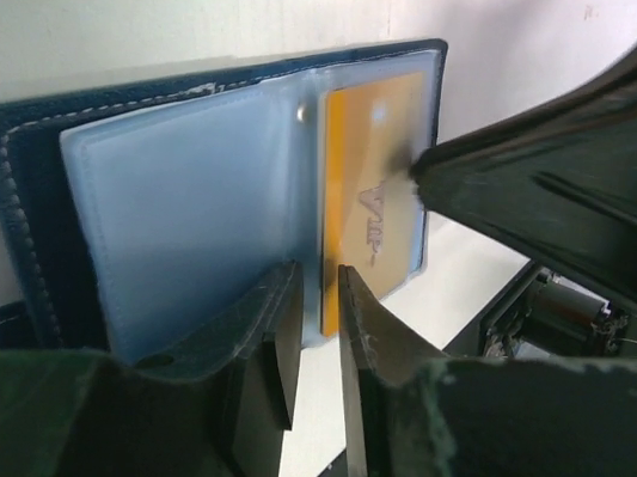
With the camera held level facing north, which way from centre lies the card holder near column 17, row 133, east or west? west
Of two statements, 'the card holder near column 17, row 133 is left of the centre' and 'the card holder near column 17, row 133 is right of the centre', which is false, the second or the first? the second
